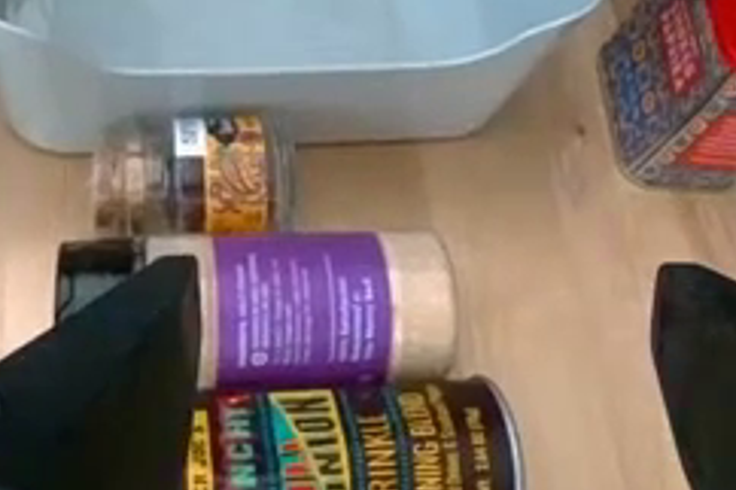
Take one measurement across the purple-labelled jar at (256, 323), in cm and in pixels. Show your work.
Actual size ≈ 4.1 cm
Edges: (255, 237), (258, 389)
Apparent size = √((258 - 255)² + (389 - 237)²) = 152 px
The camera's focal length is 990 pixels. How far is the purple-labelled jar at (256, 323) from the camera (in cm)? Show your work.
Distance = focal length × actual size / apparent size = 990 × 4.1 / 152 = 26.7 cm
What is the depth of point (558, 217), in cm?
34.5
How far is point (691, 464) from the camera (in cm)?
9.5
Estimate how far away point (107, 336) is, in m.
0.084
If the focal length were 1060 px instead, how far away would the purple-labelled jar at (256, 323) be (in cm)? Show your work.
Distance = focal length × actual size / apparent size = 1060 × 4.1 / 152 = 28.6 cm
